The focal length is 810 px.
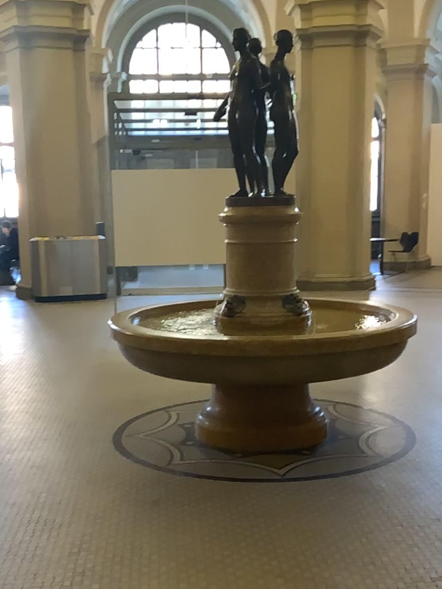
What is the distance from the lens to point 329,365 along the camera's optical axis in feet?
14.5

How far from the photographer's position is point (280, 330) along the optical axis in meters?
4.63

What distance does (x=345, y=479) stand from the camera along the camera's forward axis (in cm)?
440

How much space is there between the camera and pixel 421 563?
3.34 m

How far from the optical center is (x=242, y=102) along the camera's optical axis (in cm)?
500

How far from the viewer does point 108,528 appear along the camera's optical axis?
3.76 meters

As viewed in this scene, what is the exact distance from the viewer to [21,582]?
10.6 ft

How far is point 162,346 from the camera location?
456 cm

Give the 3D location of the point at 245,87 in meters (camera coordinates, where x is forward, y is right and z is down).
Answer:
(4.99, 0.15, -1.26)

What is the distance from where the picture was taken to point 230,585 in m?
3.18

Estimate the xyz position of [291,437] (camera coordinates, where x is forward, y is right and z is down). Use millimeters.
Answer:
(4944, 435, 881)
